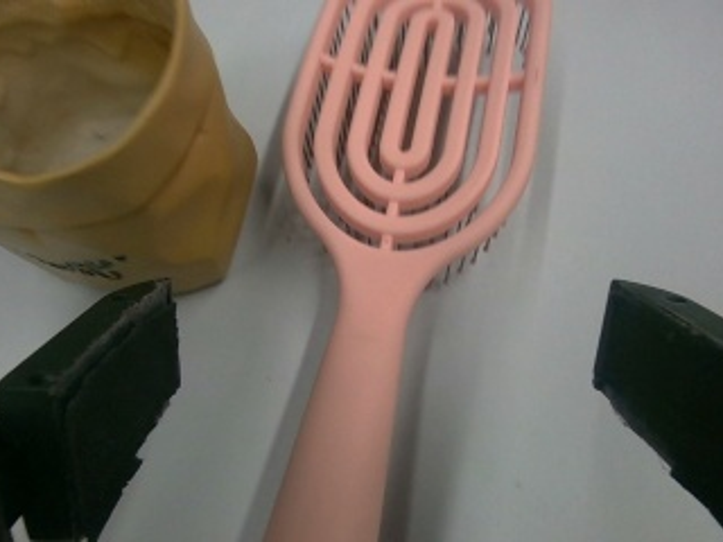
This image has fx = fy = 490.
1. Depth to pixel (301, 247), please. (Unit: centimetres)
Somewhere near 17.0 cm.
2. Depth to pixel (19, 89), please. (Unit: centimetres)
Somewhere near 14.1 cm.
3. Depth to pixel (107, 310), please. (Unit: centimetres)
Somewhere near 8.2 cm.
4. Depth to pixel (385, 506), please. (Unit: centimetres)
Somewhere near 14.1 cm.
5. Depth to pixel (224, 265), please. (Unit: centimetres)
Somewhere near 15.9 cm.
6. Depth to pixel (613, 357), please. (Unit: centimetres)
Somewhere near 8.9 cm.
